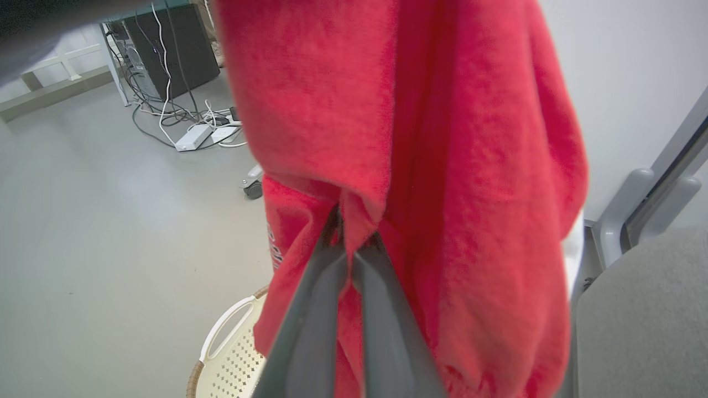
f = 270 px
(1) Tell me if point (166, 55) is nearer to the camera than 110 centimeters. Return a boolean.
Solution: False
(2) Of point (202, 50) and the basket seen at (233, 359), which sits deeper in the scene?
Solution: Point (202, 50).
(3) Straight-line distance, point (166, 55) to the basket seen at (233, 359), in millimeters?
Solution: approx 1779 millimeters
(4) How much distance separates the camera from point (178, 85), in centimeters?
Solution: 165.8 centimeters or so.
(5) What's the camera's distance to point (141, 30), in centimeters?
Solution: That's 135.0 centimeters.
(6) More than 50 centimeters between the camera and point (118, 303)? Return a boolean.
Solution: True
